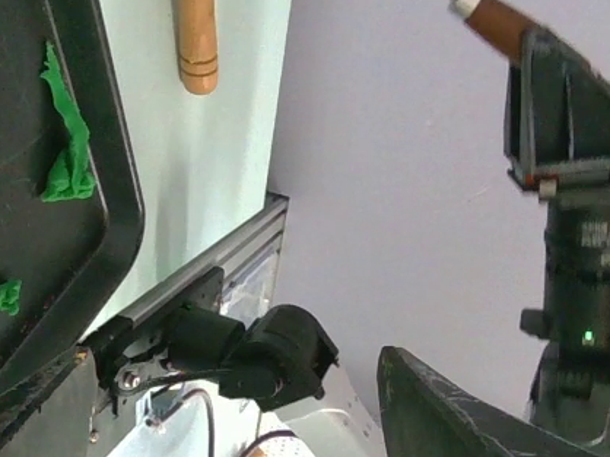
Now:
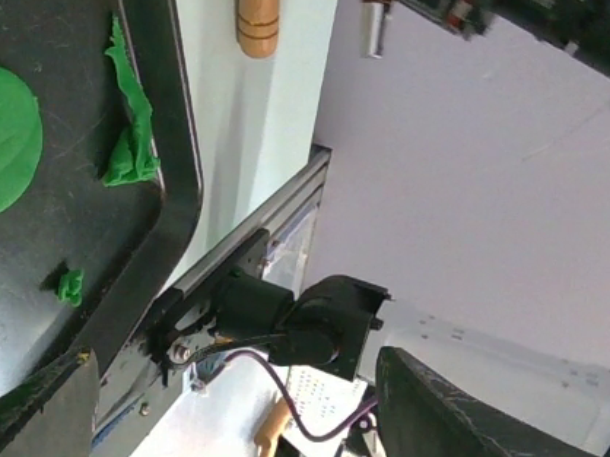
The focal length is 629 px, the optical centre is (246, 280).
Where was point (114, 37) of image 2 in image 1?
[49, 62]
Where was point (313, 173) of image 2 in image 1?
[270, 218]
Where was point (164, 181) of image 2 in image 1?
[106, 206]
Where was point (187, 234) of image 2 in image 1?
[129, 258]
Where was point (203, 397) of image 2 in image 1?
[160, 434]
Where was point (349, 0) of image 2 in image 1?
[297, 50]
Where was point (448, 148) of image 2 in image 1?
[398, 191]
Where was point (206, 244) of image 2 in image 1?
[156, 276]
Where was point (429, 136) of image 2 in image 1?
[379, 181]
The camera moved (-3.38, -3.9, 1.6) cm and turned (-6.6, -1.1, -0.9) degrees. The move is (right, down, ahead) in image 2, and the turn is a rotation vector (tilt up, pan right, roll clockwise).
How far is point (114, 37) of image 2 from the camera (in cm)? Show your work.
Match in image 1: (49, 62)
Lens distortion: small
Corrected for the turn = (49, 62) rotated by (6.6, 1.1, 0.9) degrees = (57, -25)
Shift in y = -25 - 37 = -62 px
Pixels from centre = -25 - 280 = -305 px
Depth = (focal length · move down - pixels from centre · move ahead) / shift = (629 · (-3.9) - (-305) · 1.6) / (-62) = (-2453.1 - (-488)) / (-62) = -1965.1 / (-62) = 31.7 cm
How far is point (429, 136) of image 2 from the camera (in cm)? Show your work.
Match in image 1: (379, 181)
Lens distortion: small
Corrected for the turn = (379, 181) rotated by (6.6, 1.1, 0.9) degrees = (397, 107)
Shift in x = 397 - 429 = -32 px
Pixels from centre = 397 - 246 = 151 px
Depth = (focal length · move right - pixels from centre · move ahead) / shift = (629 · (-3.38) - 151 · 1.6) / (-32) = (-2126.02 - 241.6) / (-32) = -2367.62 / (-32) = 74.0 cm
